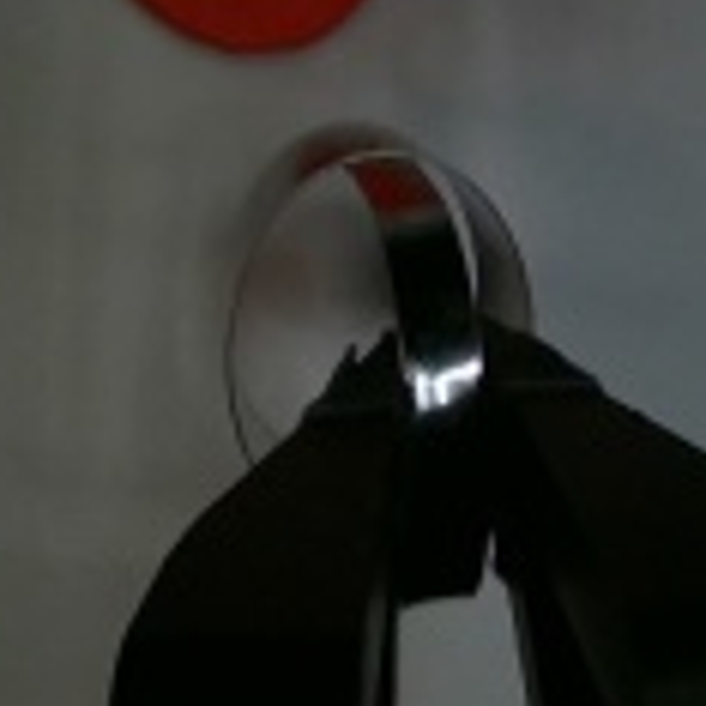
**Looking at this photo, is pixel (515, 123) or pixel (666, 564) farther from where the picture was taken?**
Pixel (515, 123).

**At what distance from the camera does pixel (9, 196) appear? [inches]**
9.4 in.

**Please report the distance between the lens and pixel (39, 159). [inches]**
9.3 in.

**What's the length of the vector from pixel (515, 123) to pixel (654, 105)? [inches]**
1.4 in.

